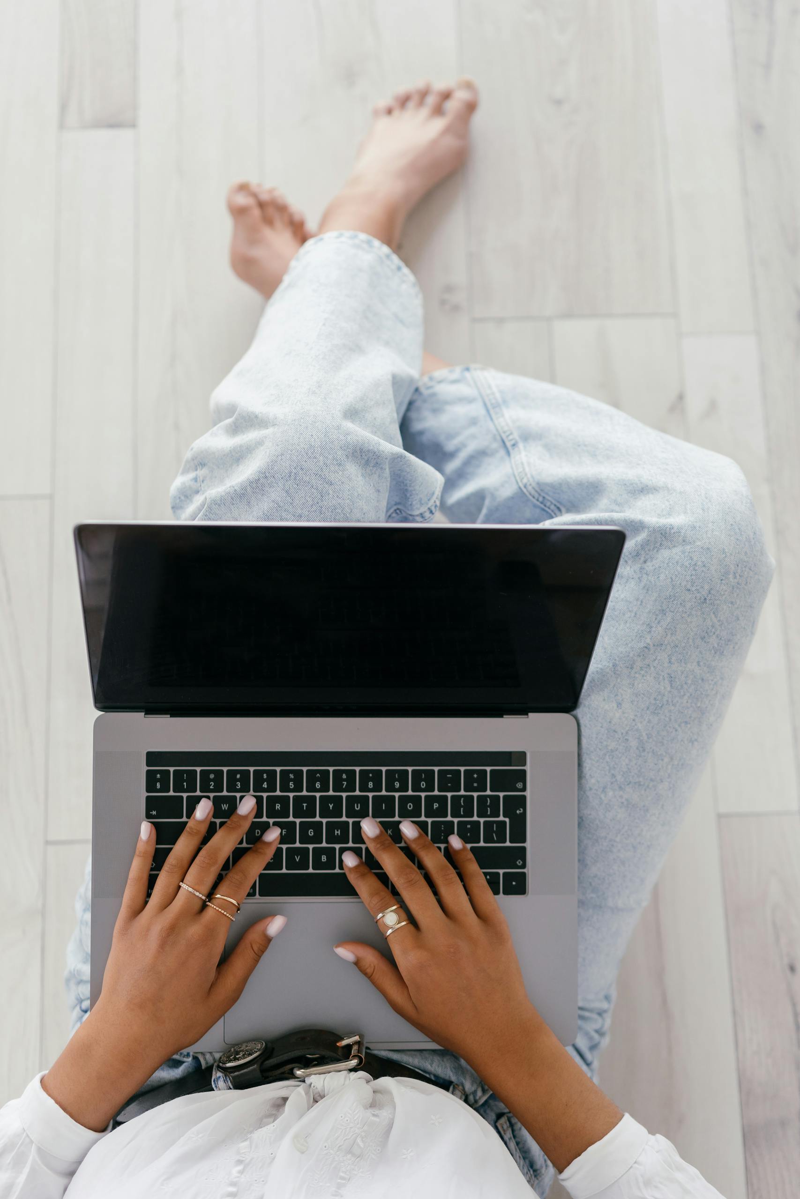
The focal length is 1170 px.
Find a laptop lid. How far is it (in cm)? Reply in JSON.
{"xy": [343, 618], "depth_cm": 79.0}
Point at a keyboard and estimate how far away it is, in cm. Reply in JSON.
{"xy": [342, 808], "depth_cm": 83.5}
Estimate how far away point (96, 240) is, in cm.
114.8
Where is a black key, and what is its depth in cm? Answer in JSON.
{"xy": [303, 884], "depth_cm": 83.6}
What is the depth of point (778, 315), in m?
1.163
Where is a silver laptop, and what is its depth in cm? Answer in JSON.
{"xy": [343, 729], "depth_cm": 83.1}
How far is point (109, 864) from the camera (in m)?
0.830
